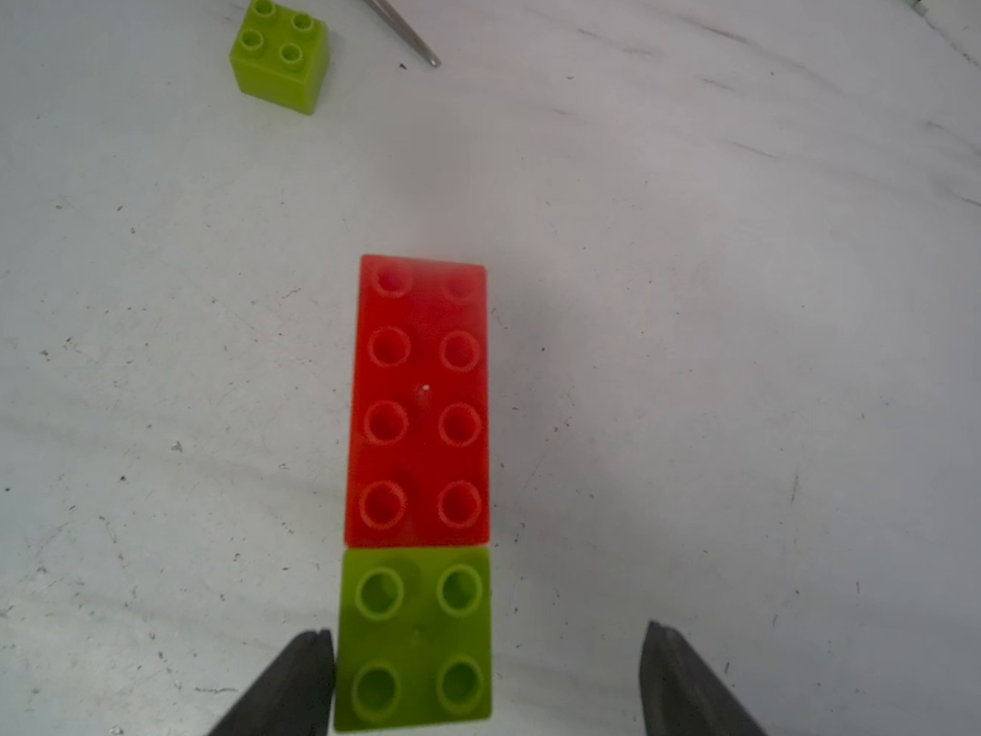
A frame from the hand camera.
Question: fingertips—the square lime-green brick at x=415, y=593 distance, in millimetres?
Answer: 18 millimetres

